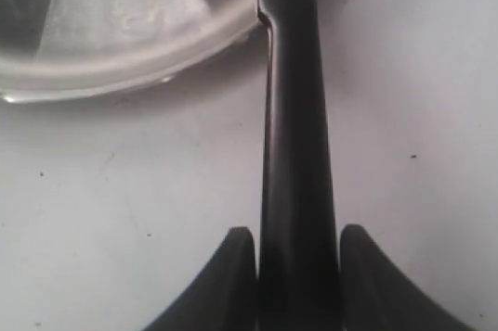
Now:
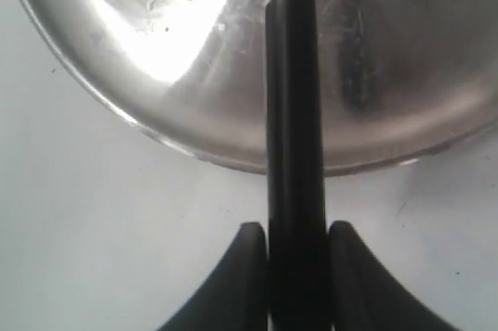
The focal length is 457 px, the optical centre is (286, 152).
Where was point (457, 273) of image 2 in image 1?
[156, 217]
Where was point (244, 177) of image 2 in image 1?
out of view
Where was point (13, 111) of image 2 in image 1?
out of view
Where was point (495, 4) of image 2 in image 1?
out of view
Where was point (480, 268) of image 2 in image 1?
[178, 213]
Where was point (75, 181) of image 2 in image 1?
out of view
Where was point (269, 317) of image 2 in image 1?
on the gripper
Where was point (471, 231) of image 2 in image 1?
[178, 175]
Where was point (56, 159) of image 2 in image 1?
out of view
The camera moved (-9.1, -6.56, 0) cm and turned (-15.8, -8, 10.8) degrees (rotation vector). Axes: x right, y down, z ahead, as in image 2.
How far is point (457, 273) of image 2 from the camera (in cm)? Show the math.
Same point in image 1: (156, 217)
Lens distortion: small
Corrected for the turn = (156, 217) rotated by (15.8, 8, -10.8) degrees = (226, 107)
Parallax in x = 226 - 457 = -231 px
Pixels from centre = 226 - 286 = -60 px
Depth = (focal length * move right - pixels from centre * move ahead) / parallax = (457 * (-9.1) - (-60) * 0) / (-231) = (-4158.7 - 0) / (-231) = -4158.7 / (-231) = 18.0 cm
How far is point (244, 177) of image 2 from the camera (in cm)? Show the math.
Same point in image 1: out of view, so can't triangulate
Estimated depth ≈ 20.1 cm
